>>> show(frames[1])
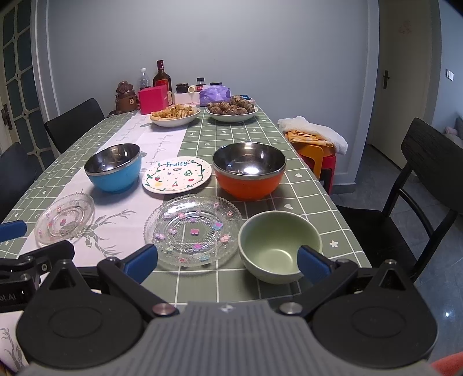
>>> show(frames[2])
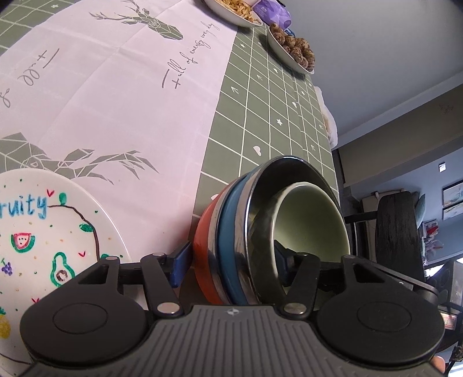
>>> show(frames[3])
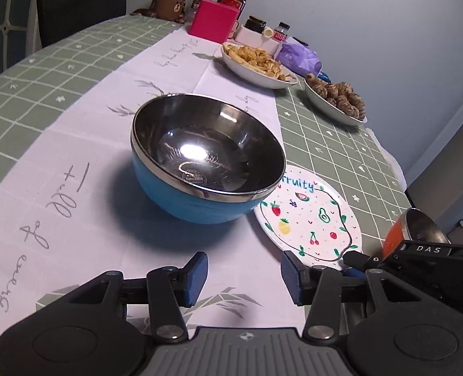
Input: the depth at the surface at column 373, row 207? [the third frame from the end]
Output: About 1420 mm from the camera.
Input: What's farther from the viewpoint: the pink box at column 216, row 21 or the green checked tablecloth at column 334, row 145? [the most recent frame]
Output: Farther: the pink box
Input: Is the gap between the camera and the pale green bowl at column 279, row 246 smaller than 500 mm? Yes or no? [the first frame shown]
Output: Yes.
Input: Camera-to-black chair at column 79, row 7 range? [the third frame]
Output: Roughly 447 mm from the viewpoint.
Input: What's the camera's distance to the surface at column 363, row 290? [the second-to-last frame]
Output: I'd estimate 61 mm.
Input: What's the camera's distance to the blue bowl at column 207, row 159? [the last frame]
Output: 233 mm from the camera.
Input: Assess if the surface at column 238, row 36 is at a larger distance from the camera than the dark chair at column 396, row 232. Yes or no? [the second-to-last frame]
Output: No.
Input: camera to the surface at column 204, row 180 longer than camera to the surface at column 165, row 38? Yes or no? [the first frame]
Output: No.
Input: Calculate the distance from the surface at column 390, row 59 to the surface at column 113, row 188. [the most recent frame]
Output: They're about 1170 mm apart.
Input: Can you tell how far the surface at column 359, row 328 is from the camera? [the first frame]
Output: Roughly 42 mm.
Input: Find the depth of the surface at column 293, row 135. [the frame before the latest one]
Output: Depth: 370 mm.
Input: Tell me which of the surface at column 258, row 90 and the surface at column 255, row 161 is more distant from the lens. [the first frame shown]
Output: I think the surface at column 258, row 90.
